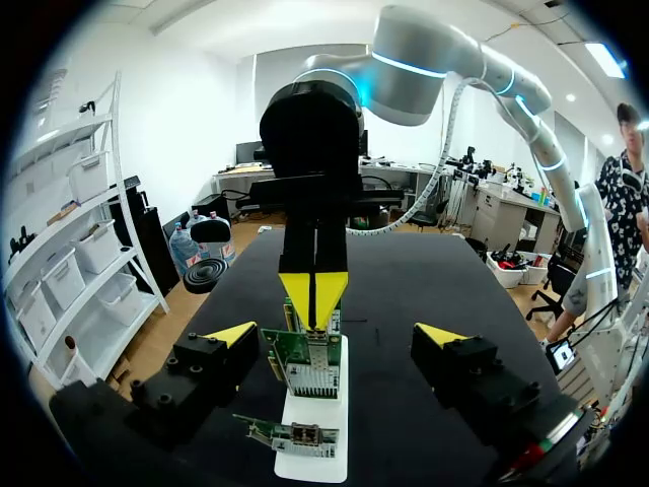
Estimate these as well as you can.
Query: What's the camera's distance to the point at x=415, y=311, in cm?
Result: around 36.7 centimetres
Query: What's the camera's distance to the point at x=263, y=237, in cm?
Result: around 63.9 centimetres
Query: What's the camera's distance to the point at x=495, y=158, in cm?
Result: around 232.3 centimetres
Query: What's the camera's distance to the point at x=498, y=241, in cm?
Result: around 156.9 centimetres
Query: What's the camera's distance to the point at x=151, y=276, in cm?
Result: around 109.6 centimetres
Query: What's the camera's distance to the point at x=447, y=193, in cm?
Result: around 232.4 centimetres
